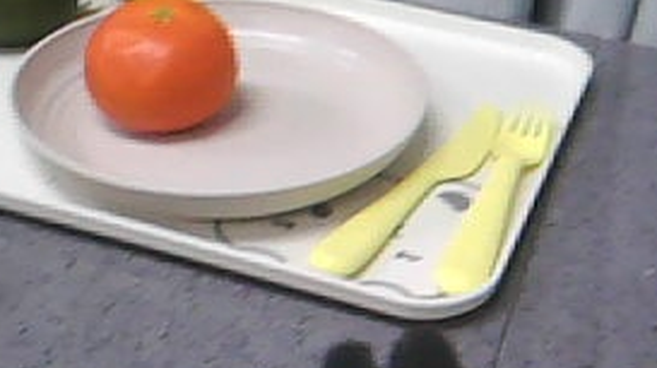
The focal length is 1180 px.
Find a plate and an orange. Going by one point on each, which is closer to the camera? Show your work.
Plate: pixel (328, 104), depth ≈ 61.3 cm
Orange: pixel (162, 68), depth ≈ 53.8 cm
Depths: 53.8 < 61.3
Closer: orange
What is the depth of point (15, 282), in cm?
47.0
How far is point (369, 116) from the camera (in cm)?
60.3
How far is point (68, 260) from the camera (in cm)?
48.5
